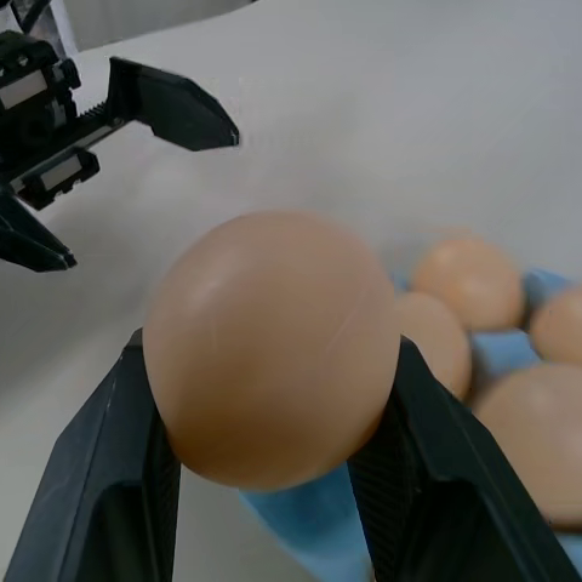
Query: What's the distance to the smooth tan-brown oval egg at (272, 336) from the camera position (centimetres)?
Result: Roughly 6.1 centimetres.
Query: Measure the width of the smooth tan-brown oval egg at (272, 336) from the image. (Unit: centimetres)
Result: Approximately 3.6 centimetres.
